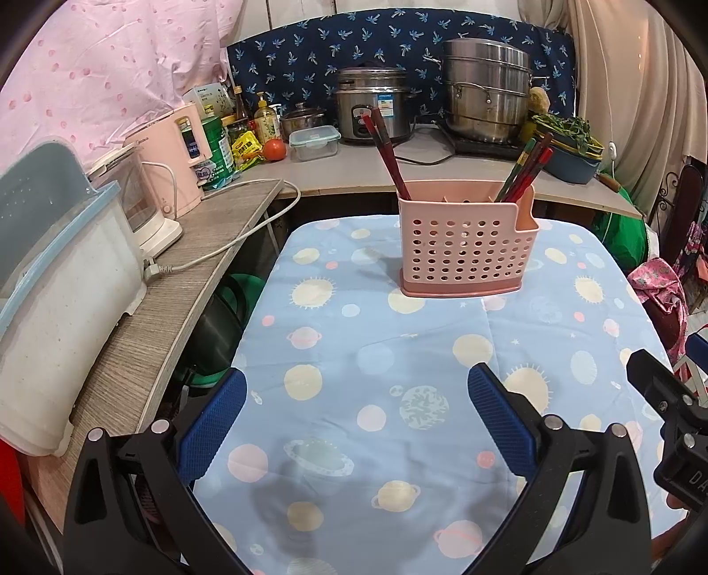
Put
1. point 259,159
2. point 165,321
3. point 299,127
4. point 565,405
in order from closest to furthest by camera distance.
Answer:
point 565,405, point 165,321, point 259,159, point 299,127

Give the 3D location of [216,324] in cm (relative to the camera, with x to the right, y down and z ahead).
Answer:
(-29.7, 8.2, 52.8)

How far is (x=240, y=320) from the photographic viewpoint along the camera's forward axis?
63.8 cm

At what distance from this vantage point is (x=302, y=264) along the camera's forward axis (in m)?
0.45

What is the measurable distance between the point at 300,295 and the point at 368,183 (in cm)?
31.5

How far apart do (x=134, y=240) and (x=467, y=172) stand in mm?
705

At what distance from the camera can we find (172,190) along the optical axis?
1.570 ft

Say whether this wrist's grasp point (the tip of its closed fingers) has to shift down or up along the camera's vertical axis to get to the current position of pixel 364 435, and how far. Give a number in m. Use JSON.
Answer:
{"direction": "down", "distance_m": 0.116}

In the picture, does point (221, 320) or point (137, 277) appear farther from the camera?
point (221, 320)

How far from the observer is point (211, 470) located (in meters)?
0.22

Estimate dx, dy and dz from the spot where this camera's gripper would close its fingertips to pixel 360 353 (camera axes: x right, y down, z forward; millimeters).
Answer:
(7, 44, 187)

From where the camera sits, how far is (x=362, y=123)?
708 mm

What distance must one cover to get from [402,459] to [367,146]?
82.5cm

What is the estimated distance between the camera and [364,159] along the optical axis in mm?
687

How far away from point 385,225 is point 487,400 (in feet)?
1.46

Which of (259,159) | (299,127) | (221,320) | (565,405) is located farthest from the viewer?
(299,127)

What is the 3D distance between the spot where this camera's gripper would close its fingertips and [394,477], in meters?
0.17

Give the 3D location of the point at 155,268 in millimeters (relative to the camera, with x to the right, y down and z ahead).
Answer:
(-309, -28, 338)

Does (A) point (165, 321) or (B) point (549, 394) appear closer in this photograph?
(B) point (549, 394)

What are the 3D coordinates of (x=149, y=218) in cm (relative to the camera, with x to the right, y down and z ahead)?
(-40.5, -13.4, 41.2)

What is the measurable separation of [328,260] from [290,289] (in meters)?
0.08

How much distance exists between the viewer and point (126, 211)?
0.48m

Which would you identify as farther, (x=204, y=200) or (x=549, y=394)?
(x=204, y=200)

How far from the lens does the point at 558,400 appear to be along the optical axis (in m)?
0.23

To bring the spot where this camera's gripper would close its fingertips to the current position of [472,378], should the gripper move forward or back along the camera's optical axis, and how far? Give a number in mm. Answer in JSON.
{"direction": "back", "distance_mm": 25}

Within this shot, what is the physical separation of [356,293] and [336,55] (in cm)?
97.2

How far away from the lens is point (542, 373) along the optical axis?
0.836 feet
